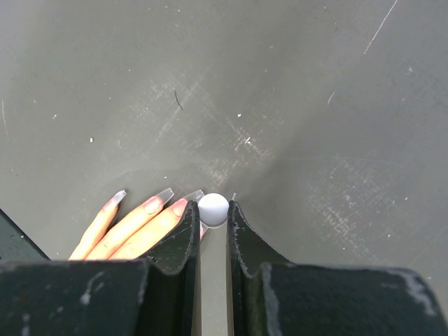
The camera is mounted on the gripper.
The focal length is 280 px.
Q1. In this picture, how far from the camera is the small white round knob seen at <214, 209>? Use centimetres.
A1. Somewhere near 13.0 centimeters.

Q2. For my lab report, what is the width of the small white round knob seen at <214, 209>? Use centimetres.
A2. That'd be about 1.4 centimeters.

